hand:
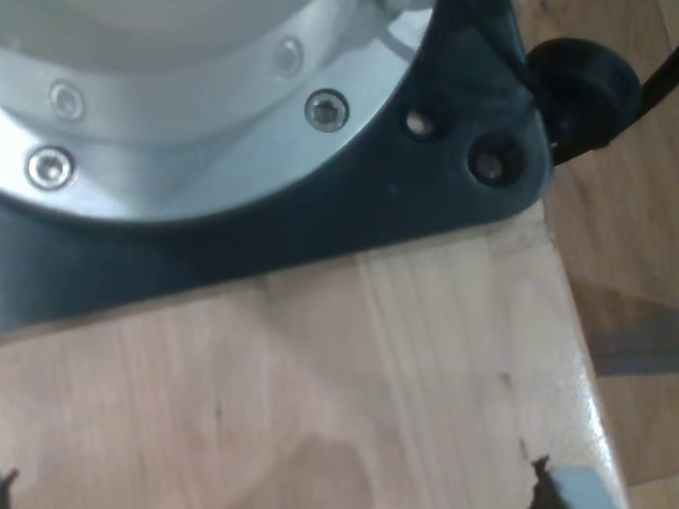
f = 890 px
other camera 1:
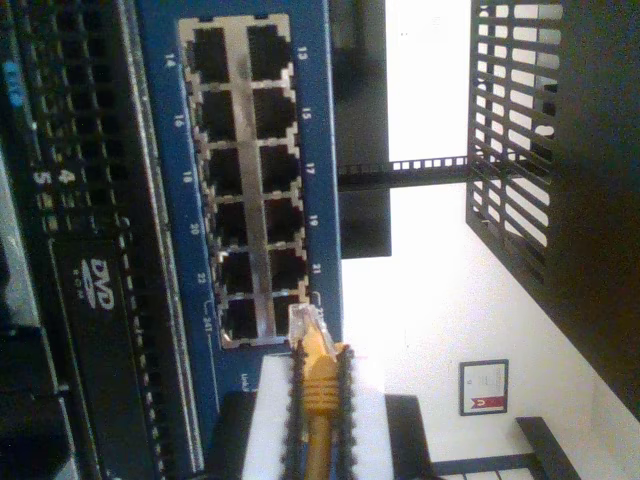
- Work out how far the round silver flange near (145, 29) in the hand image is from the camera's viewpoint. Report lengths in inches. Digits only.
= 4
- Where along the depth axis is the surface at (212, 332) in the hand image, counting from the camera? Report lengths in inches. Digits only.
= 7
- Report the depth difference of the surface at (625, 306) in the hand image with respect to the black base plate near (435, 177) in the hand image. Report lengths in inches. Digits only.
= 33
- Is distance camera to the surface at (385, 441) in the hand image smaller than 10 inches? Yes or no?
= yes
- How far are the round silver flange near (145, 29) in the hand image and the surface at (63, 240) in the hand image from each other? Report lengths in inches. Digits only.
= 3
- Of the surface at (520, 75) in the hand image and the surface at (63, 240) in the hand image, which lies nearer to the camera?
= surface at (63, 240) in the hand image
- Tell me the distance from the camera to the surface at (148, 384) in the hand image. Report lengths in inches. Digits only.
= 7
